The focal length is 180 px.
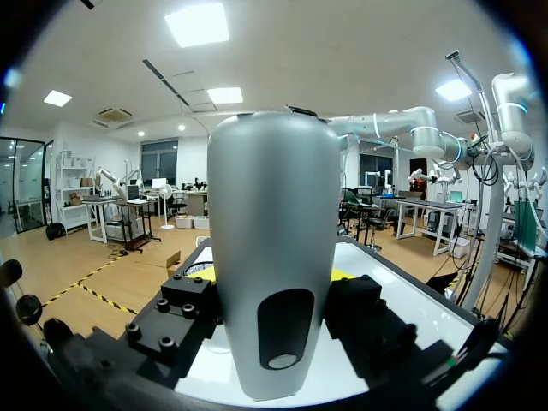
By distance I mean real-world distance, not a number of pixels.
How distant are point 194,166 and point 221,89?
10.506 ft

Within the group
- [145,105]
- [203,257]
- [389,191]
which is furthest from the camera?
[389,191]

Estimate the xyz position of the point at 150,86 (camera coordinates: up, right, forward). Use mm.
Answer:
(1828, -2002, 1990)

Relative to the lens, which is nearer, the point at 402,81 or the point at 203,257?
the point at 203,257

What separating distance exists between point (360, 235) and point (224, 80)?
3438 mm

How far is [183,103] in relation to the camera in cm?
290.3

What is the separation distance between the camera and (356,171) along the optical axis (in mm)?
4926

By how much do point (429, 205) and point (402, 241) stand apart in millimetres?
875

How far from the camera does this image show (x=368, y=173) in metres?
4.860

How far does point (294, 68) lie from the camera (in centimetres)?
204.6

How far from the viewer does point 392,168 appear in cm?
495.0

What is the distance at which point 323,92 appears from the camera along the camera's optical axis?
9.119ft

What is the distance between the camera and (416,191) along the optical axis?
455.1 centimetres

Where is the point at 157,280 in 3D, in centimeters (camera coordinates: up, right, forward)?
(-85.8, -123.8, 148.9)

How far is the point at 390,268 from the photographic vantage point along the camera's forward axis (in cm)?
43.8

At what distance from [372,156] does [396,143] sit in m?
1.216

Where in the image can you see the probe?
[274, 257]

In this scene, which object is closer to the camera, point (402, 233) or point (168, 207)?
point (402, 233)
